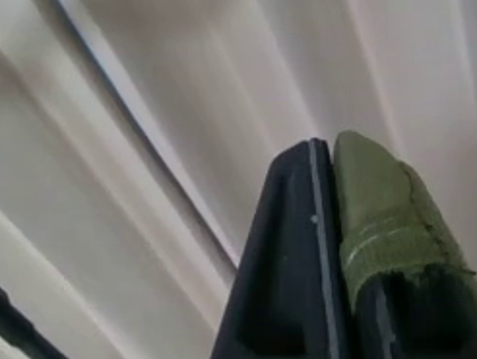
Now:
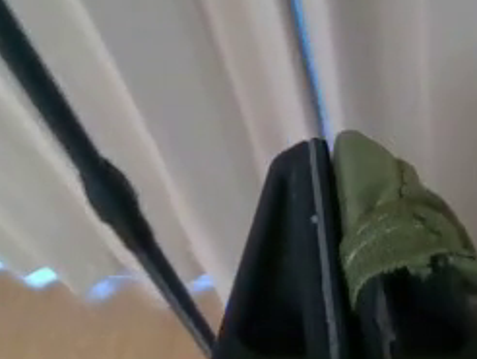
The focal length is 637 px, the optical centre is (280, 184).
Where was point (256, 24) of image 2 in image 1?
[107, 137]
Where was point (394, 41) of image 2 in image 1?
[229, 122]
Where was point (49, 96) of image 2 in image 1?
out of view
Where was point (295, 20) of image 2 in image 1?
[133, 125]
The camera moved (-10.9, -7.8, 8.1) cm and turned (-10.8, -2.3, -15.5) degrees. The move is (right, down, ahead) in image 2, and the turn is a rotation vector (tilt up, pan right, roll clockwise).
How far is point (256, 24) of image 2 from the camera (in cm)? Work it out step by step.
Same point in image 1: (107, 137)
Lens distortion: small
With the camera's turn undone = (107, 137) rotated by (10.8, 2.3, 15.5) degrees = (164, -28)
Disparity in x = 164 - 256 = -92 px
Pixels from centre = 164 - 280 = -116 px
Depth = (focal length · move right - pixels from centre · move ahead) / disparity = (637 · (-10.9) - (-116) · 8.1) / (-92) = (-6943.3 - (-939.6)) / (-92) = -6003.7 / (-92) = 65.3 cm
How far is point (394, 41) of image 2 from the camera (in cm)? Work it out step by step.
Same point in image 1: (229, 122)
Lens distortion: small
With the camera's turn undone = (229, 122) rotated by (10.8, 2.3, 15.5) degrees = (289, -10)
Disparity in x = 289 - 394 = -105 px
Pixels from centre = 289 - 280 = 9 px
Depth = (focal length · move right - pixels from centre · move ahead) / disparity = (637 · (-10.9) - 9 · 8.1) / (-105) = (-6943.3 - 72.9) / (-105) = -7016.2 / (-105) = 66.8 cm
